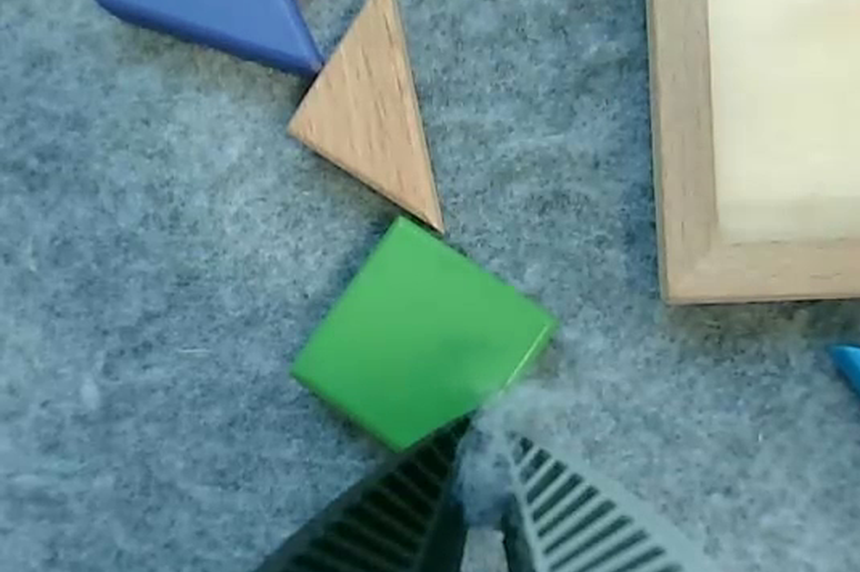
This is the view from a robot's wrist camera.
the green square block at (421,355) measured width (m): 0.033
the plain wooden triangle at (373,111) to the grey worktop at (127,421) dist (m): 0.076
